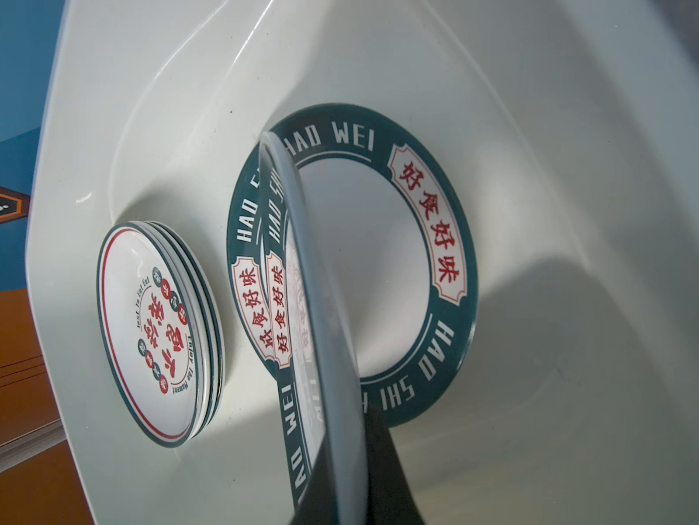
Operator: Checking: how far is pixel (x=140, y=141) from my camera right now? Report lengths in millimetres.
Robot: Estimated at 240 mm.
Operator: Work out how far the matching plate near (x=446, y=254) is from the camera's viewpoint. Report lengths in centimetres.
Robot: The camera is 14.1 cm from the matching plate near (x=446, y=254).
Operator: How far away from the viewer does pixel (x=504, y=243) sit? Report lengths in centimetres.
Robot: Pixel (x=504, y=243) sits about 13.5 cm away.
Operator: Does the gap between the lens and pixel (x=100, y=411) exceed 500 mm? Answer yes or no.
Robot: No.
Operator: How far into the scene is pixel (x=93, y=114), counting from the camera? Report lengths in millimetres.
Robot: It's about 210 mm away.
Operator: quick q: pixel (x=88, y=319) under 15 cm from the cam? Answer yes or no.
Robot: No.
